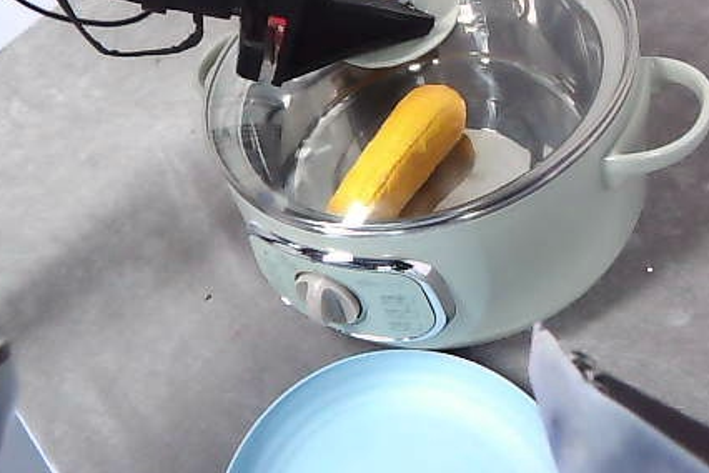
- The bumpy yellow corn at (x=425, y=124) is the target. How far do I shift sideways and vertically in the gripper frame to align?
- It's 0.089 metres to the right and 0.040 metres down.
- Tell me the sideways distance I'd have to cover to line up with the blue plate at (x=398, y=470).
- I'd say 0.014 metres to the right.
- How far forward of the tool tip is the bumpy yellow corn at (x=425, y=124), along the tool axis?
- 0.332 metres along the approach axis.
